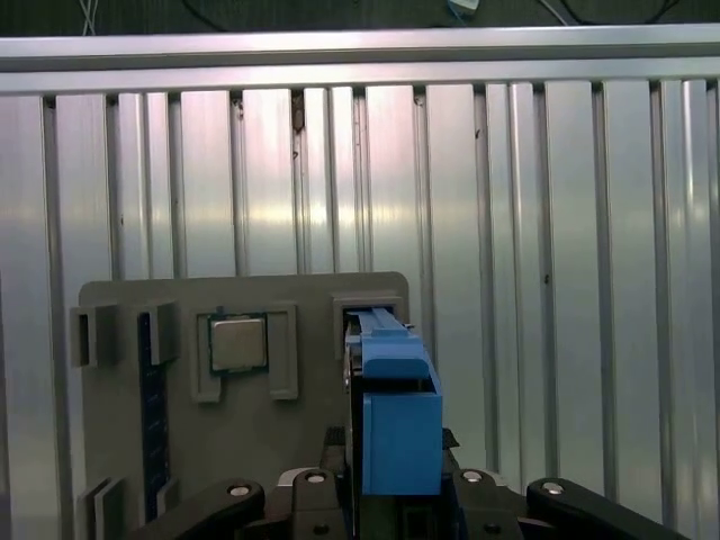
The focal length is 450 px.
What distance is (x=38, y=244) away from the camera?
0.286 meters

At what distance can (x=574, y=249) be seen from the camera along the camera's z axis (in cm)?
29.7

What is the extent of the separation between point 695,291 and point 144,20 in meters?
1.307

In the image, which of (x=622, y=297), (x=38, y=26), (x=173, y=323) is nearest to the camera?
(x=173, y=323)

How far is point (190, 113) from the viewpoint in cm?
28.8

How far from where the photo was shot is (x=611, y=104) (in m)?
0.297

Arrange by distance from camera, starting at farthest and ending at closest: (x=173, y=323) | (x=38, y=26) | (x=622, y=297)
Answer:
1. (x=38, y=26)
2. (x=622, y=297)
3. (x=173, y=323)

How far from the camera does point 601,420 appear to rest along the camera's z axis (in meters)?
0.297

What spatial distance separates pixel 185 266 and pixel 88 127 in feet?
0.358

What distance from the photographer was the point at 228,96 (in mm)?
290

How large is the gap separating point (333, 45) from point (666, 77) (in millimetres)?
224

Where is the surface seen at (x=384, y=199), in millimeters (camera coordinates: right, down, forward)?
(18, -49, 293)

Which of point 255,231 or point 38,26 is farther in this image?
point 38,26

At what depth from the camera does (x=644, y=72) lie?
0.971 feet

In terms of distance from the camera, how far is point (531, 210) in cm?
29.7

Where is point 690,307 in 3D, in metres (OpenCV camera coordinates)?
(0.226, 0.022, 0.300)

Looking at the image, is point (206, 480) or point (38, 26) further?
point (38, 26)

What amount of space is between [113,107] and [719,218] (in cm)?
41.4

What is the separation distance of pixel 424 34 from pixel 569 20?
3.726 feet

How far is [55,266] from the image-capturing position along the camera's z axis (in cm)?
28.7

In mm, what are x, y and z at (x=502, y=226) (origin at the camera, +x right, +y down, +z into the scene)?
(96, -32, 296)

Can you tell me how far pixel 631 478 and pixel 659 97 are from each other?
10.21 inches

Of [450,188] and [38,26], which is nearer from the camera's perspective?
[450,188]
